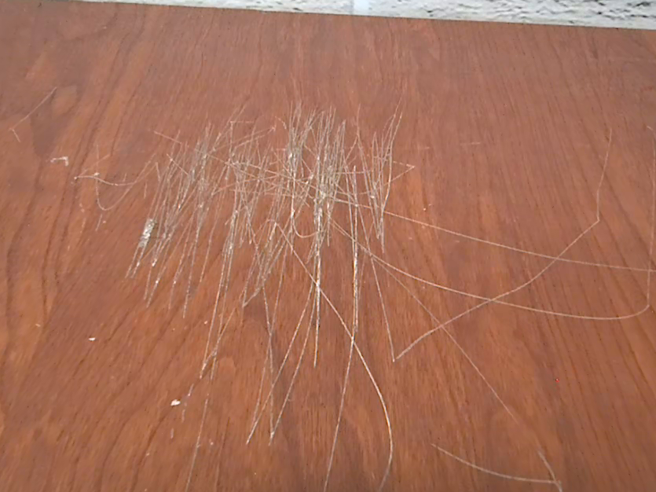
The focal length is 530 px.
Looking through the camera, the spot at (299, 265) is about 24.7cm away.
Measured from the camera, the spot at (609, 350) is 22.0cm away.
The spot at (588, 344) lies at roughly 22.1cm from the camera.
